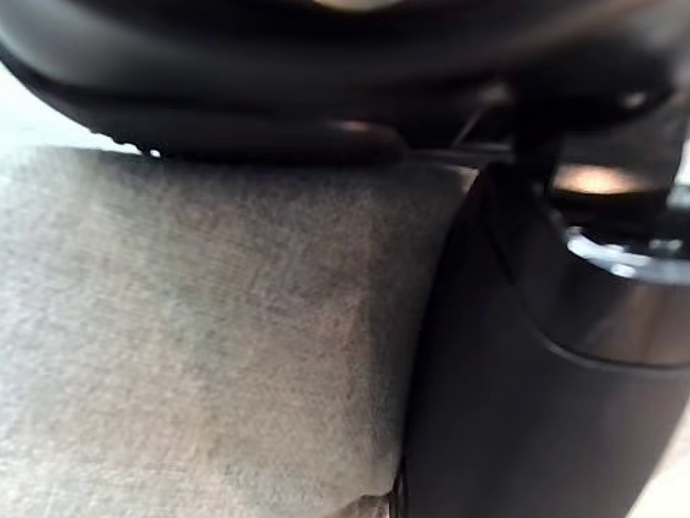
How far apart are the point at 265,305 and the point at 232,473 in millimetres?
28

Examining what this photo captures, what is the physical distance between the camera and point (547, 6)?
0.043 metres

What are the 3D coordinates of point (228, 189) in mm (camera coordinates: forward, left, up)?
(67, 19, 11)

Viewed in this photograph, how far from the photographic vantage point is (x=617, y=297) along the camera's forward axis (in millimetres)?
46

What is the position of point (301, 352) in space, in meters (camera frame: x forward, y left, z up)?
(0.067, 0.007, -0.015)

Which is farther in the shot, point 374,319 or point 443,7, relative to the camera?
point 374,319

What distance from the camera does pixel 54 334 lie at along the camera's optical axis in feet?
0.222

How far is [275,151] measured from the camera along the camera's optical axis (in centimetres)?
6.4

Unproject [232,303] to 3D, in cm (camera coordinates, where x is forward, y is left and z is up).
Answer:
(6.6, 1.8, -0.7)

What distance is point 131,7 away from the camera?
1.83 inches

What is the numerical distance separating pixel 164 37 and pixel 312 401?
5.4 centimetres

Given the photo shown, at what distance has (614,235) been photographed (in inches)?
2.04

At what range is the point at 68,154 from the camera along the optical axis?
0.228 ft

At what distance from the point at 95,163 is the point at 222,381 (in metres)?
0.041

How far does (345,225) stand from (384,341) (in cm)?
2.0

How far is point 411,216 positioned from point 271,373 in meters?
0.035

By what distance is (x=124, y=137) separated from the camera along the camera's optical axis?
65 millimetres

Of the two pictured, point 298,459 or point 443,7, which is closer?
point 443,7

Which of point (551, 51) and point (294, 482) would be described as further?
point (294, 482)

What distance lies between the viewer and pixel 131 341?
0.220ft

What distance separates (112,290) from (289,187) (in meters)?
0.033
